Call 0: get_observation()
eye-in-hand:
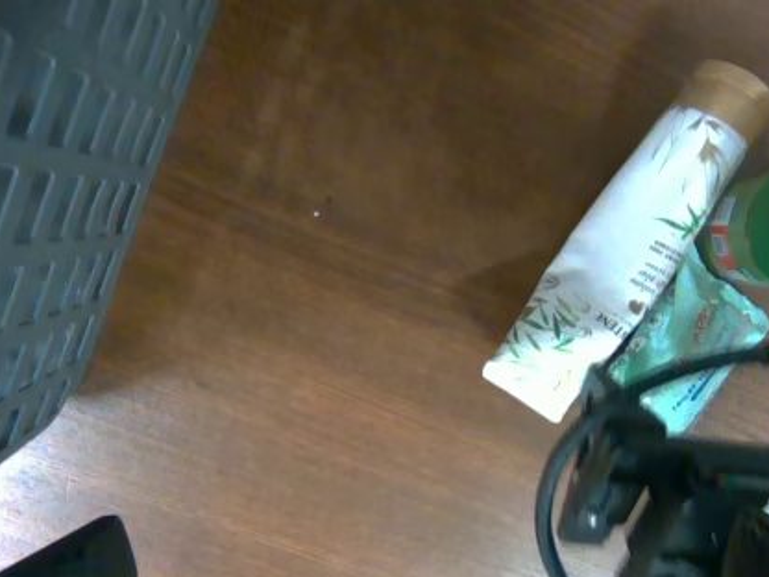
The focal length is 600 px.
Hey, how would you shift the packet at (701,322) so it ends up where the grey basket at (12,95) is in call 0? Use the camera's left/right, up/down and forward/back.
Left by 27 cm, then up by 6 cm, then back by 15 cm.
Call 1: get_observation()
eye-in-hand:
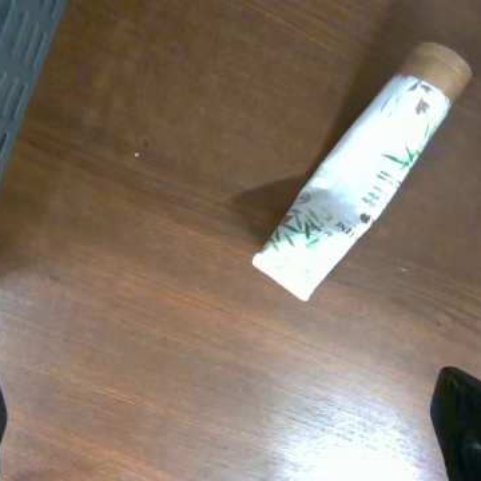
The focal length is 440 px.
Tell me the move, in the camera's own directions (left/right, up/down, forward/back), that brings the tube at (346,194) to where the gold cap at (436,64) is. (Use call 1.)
Right by 5 cm, then up by 9 cm, then back by 3 cm.
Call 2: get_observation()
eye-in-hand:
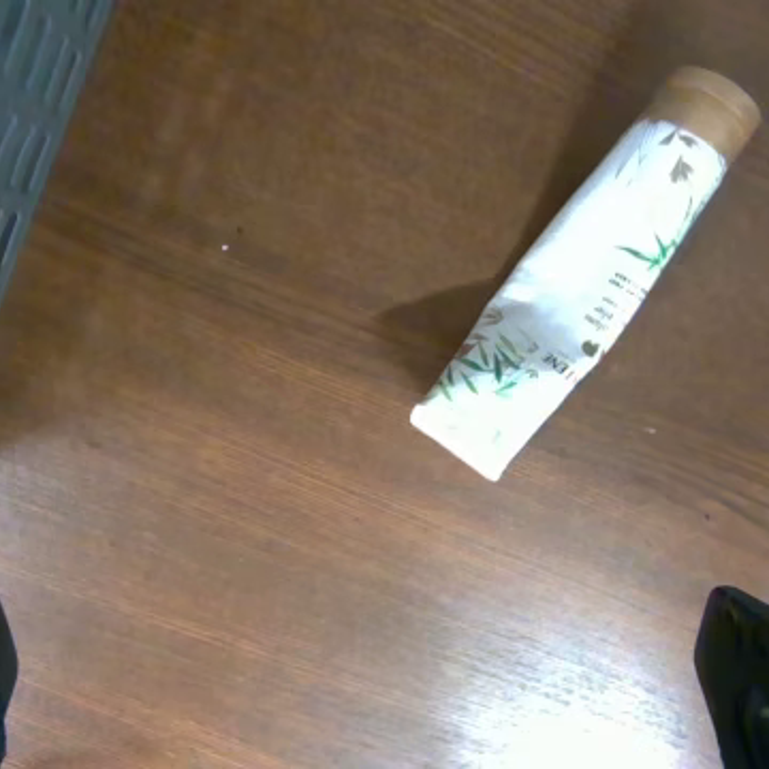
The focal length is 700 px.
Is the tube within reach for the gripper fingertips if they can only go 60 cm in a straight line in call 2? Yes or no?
Yes.
